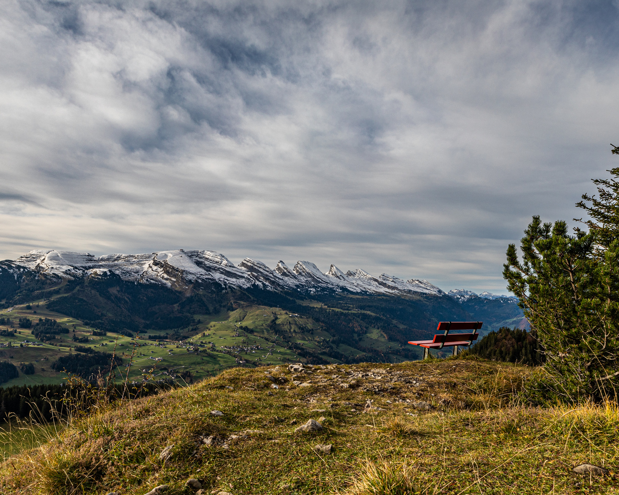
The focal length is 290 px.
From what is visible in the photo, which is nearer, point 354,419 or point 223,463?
point 223,463

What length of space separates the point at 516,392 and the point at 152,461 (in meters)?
10.2

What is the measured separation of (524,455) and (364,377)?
918 cm

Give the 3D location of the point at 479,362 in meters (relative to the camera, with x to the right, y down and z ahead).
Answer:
(8.85, 5.99, 15.02)

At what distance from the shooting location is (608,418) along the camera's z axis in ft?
15.8

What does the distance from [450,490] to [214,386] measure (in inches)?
366

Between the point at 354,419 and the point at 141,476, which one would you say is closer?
the point at 141,476

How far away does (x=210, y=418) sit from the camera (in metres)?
6.86

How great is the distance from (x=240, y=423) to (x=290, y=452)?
2095 millimetres

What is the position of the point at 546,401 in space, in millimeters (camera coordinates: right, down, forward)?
(6247, 4058, 7625)

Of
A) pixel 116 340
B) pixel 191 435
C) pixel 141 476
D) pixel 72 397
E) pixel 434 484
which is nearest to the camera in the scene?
pixel 434 484

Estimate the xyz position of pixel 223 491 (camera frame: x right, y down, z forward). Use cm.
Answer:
(-129, 367, 435)

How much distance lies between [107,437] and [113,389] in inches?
98.3

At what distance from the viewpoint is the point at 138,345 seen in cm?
691

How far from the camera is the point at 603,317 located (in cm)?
663

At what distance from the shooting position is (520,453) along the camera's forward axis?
4.27m

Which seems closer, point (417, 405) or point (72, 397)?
point (72, 397)

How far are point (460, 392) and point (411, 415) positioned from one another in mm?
3495

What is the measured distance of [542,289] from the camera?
7.71 m

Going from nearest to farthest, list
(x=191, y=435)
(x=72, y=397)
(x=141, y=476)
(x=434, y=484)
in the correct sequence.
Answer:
(x=434, y=484) → (x=141, y=476) → (x=191, y=435) → (x=72, y=397)

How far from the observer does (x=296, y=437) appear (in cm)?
610

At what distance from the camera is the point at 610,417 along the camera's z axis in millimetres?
4785

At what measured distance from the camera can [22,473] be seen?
5605 mm
